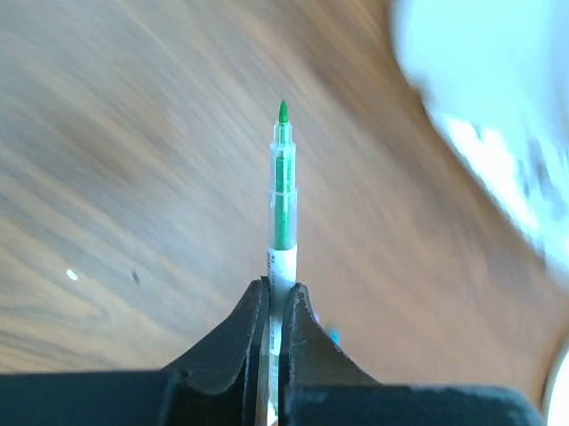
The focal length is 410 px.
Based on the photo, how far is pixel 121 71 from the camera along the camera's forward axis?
214mm

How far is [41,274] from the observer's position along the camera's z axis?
0.228 metres

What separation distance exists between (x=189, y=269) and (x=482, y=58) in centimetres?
19.7

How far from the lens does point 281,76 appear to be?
244mm

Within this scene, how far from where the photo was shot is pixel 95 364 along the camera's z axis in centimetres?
25.4

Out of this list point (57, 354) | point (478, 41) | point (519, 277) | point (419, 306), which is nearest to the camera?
point (478, 41)

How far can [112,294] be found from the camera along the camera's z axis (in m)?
0.245

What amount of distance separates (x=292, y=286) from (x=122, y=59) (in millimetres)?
154

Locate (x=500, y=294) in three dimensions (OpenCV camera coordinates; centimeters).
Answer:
(20.6, 7.8, 38.0)

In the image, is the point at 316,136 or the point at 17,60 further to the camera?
the point at 316,136

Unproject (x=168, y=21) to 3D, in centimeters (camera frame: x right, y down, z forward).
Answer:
(-5.9, -9.8, 21.5)

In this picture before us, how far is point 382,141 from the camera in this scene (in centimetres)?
28.2

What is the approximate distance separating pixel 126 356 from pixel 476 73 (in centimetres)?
25.6

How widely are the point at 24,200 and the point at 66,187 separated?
2.0 centimetres

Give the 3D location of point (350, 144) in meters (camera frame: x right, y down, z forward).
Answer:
(0.044, -0.046, 0.274)

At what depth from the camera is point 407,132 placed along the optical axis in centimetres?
28.8

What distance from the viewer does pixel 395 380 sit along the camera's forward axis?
1.182 feet

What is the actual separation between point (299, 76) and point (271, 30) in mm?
30

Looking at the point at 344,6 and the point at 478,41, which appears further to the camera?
the point at 344,6

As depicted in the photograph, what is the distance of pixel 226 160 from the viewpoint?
0.247 meters

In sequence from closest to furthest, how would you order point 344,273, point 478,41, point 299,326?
point 299,326 < point 478,41 < point 344,273

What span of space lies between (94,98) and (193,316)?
0.142 meters
